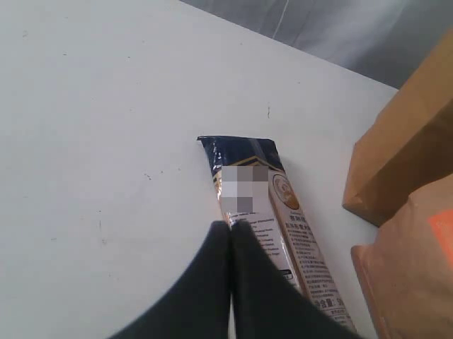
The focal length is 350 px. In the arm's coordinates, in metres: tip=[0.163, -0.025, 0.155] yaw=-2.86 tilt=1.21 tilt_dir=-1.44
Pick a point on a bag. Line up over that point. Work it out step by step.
Bag: pixel (403, 153)
Where the gripper would land: below the picture
Error right in the picture ≈ 0.207 m
Error up in the picture ≈ 0.186 m
Picture right, in the arm's axes = (cos(yaw), sin(yaw)) = (cos(-2.86), sin(-2.86)) = (-0.961, -0.278)
Picture up, in the arm's axes = (-sin(yaw), cos(yaw)) = (0.278, -0.961)
Move = error right × picture right + error up × picture up = 0.207 × (-0.961, -0.278) + 0.186 × (0.278, -0.961) = (-0.147, -0.236) m
Target = tip + move = (0.163, -0.025) + (-0.147, -0.236) = (0.016, -0.261) m
Length of the move = √((-0.147)² + (-0.236)²) = 0.278 m
Lined up to begin with (within 0.02 m)? 0.278 ≥ 0.02, so no
